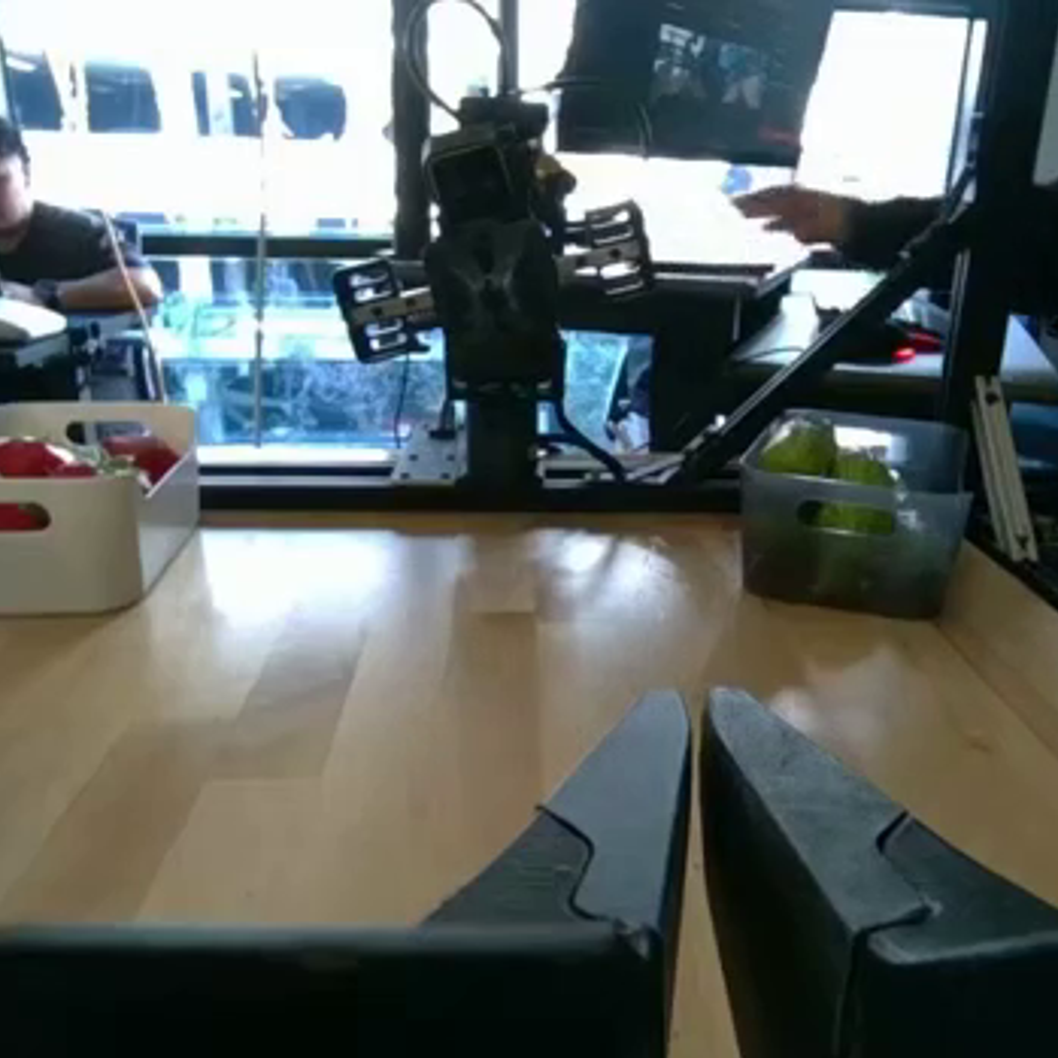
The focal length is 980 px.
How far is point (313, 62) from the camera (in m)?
3.206
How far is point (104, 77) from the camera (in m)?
3.152
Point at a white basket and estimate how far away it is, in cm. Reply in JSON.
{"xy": [86, 565], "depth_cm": 55.7}
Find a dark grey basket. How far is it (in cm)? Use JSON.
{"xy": [853, 571], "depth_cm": 60.2}
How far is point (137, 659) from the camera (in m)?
0.521
